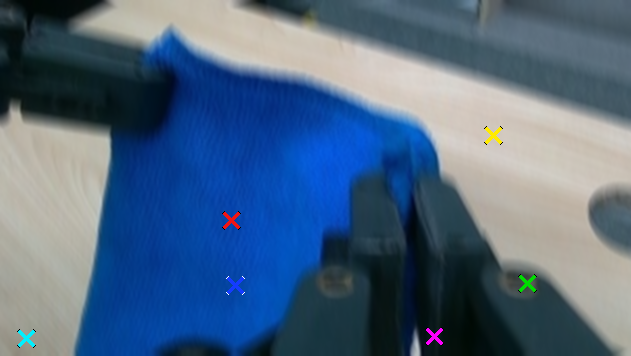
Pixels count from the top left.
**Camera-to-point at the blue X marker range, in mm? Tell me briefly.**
Depth: 147 millimetres.

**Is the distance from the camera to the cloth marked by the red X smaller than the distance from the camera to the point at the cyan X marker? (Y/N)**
Y

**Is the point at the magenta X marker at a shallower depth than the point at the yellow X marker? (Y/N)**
Y

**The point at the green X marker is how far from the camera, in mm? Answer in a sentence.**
It's roughly 67 millimetres from the lens.

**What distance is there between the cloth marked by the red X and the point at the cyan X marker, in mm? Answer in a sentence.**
That's roughly 190 millimetres.

